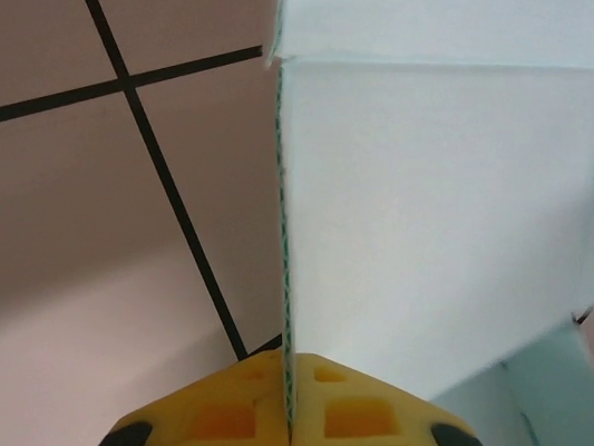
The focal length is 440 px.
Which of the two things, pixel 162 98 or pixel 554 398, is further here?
pixel 554 398

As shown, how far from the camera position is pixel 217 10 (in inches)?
6.04

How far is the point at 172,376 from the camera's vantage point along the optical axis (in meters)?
0.138

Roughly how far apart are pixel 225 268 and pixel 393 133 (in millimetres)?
72

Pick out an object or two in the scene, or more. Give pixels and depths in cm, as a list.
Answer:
- paper box [428,202]: 12.8 cm

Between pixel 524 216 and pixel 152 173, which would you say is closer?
pixel 152 173

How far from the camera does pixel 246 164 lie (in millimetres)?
157

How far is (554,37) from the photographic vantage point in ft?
0.473

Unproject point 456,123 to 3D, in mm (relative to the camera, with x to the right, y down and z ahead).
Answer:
(47, -30, 131)

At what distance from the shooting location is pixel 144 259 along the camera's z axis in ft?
0.443

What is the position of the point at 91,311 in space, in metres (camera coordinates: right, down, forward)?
(-0.060, 0.026, 0.126)

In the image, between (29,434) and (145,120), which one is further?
(145,120)

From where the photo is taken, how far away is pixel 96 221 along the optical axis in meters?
0.128

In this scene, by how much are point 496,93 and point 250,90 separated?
3.25 inches

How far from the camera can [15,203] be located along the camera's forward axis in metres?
0.117

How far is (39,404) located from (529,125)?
6.94 inches

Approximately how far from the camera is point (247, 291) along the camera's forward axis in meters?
0.154

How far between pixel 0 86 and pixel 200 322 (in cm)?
9.0
